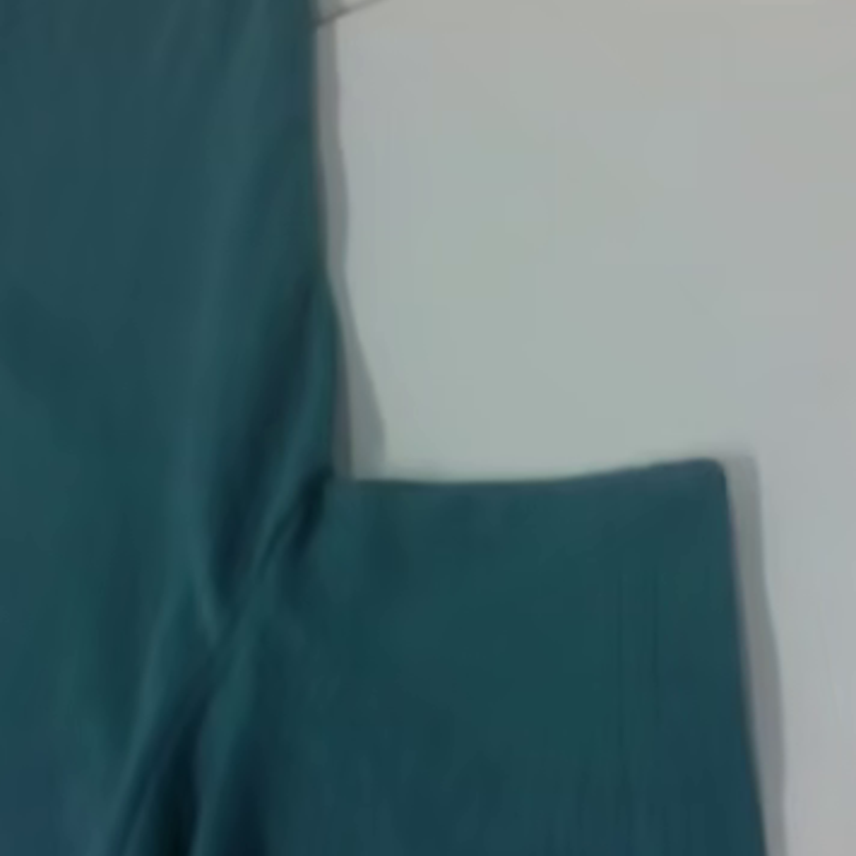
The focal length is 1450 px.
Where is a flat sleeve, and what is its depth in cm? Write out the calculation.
Position in the image: (522, 773)
Endpoints: (203, 816), (755, 786)
Span in pixels = sqrt((755 - 203)**2 + (816 - 786)**2) = 553 px
Real span ~ 10.1 cm
Depth = focal length * real span / span in pixels = 1450 * 10.1 / 553 = 26.5 cm
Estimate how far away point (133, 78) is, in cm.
36.5
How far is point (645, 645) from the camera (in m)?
0.246
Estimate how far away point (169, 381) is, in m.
0.321
